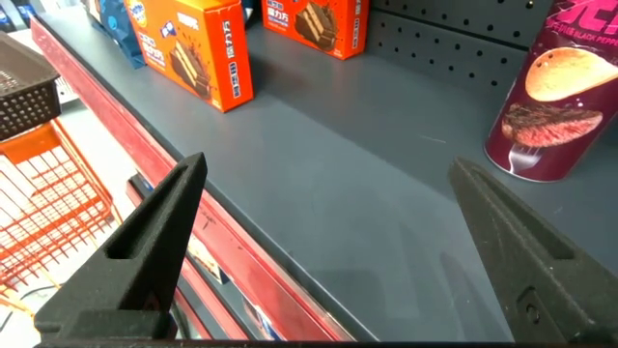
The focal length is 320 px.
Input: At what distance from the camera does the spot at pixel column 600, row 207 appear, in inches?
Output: About 10 in
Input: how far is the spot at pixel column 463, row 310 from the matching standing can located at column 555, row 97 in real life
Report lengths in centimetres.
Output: About 17 cm
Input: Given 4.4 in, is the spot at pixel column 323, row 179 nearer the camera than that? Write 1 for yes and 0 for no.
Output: 0
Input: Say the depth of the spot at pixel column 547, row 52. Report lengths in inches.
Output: About 9 in
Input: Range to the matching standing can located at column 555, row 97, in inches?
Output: About 9 in
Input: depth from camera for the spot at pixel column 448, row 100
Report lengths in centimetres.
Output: About 36 cm
